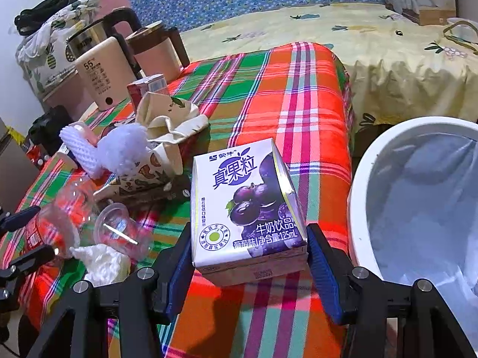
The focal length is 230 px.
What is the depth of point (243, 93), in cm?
31.5
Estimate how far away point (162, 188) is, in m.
0.201
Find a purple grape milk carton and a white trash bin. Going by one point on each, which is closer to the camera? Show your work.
Purple grape milk carton: pixel (248, 228), depth: about 9.9 cm
White trash bin: pixel (446, 204), depth: about 20.8 cm
Compare the depths: 9.9 < 20.8
Closer to the camera: purple grape milk carton
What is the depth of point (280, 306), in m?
0.122
